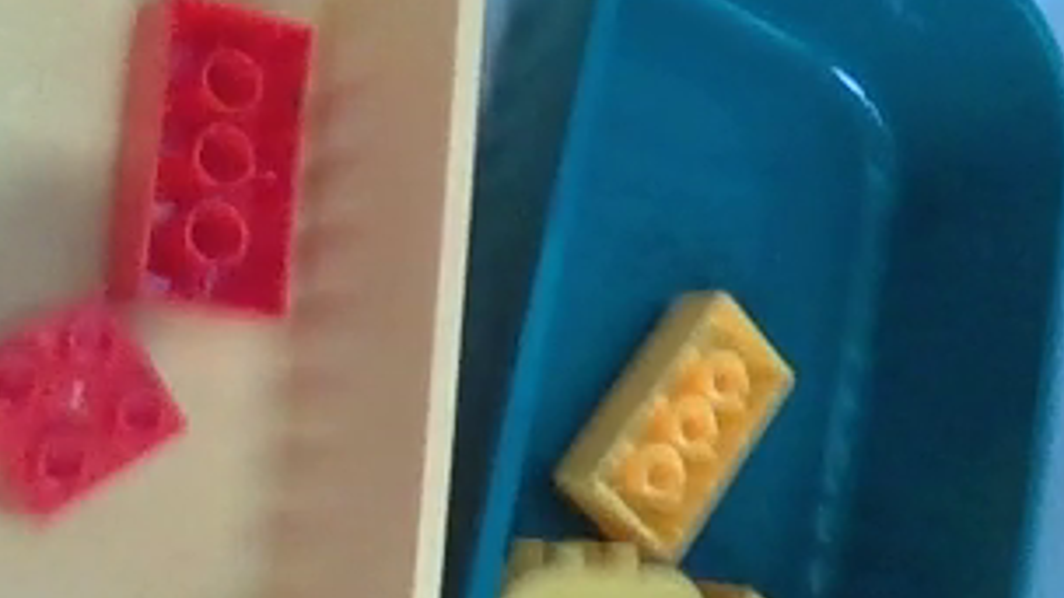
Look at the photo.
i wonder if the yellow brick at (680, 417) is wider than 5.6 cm no
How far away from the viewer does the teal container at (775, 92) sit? about 40.1 cm
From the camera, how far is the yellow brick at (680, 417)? about 34.8 cm
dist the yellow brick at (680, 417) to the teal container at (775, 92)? about 11.0 cm
